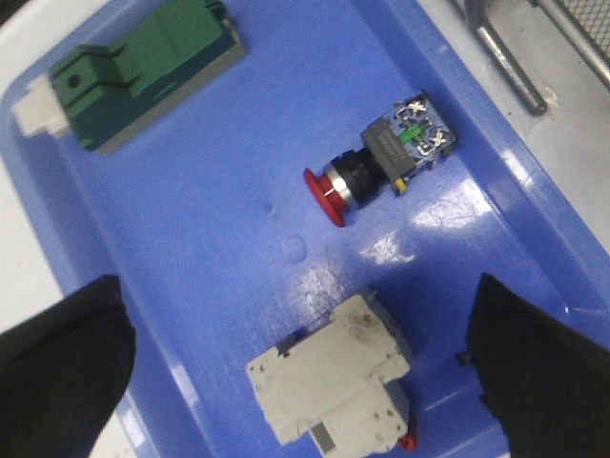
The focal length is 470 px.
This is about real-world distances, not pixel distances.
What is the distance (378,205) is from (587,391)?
7.87 inches

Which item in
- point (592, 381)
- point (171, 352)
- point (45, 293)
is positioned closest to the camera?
point (592, 381)

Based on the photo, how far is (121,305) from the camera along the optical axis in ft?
0.298

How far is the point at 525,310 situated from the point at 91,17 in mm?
306

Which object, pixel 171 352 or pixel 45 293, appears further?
pixel 45 293

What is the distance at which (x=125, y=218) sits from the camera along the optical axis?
1.015 ft

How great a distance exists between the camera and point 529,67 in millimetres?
251

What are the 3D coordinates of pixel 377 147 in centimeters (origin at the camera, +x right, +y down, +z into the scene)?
(3.6, -3.0, 23.6)

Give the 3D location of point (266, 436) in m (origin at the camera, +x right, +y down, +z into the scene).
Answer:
(-0.023, 0.132, 0.271)

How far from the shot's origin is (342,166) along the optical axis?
0.791 feet

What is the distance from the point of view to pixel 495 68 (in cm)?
25.3

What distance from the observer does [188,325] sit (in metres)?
0.290

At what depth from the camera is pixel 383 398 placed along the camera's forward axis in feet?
0.728

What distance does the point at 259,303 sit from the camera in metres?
0.277

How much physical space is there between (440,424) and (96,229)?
0.239 m

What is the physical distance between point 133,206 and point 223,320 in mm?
97

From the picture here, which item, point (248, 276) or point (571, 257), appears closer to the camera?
point (571, 257)

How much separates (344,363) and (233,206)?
116 millimetres

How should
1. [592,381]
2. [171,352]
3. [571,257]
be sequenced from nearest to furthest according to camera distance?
[592,381], [571,257], [171,352]

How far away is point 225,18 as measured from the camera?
28.6 cm

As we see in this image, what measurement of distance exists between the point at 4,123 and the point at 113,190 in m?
0.081

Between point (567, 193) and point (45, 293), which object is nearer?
point (567, 193)

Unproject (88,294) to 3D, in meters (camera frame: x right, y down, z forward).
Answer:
(-0.037, 0.015, 0.080)
